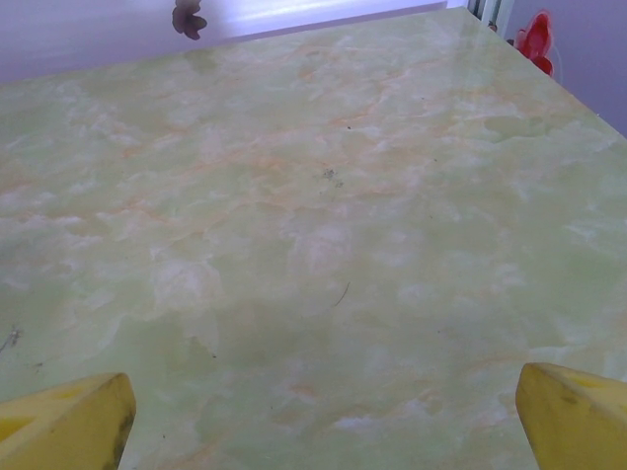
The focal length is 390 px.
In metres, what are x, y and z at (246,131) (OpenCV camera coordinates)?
(-0.048, -0.074, 0.278)

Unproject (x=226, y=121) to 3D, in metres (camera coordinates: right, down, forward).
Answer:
(-0.065, -0.084, 0.288)

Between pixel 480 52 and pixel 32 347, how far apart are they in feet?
1.231

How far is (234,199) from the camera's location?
0.231 metres

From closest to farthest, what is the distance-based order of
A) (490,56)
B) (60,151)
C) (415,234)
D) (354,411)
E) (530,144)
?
(354,411) → (415,234) → (530,144) → (60,151) → (490,56)

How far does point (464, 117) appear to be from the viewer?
266mm

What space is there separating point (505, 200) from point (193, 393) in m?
0.186

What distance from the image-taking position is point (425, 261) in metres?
0.190

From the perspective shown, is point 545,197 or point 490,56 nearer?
point 545,197

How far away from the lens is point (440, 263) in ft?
0.619

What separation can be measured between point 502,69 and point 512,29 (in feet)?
0.474

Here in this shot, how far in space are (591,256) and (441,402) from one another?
10.8 cm

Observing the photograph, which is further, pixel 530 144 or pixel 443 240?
pixel 530 144

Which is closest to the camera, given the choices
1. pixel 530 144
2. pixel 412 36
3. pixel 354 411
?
pixel 354 411

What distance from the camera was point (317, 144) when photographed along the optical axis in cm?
26.0

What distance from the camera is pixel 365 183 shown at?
0.231 meters

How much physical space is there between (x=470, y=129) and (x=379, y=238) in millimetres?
115

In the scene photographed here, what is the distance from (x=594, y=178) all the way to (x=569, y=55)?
19.7 cm

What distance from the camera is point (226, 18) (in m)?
0.387

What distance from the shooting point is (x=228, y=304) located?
0.184 meters

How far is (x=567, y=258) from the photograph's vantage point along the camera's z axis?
184 mm

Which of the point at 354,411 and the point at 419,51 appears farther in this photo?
the point at 419,51

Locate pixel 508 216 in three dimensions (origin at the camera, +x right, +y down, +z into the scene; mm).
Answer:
(104, -10, 205)
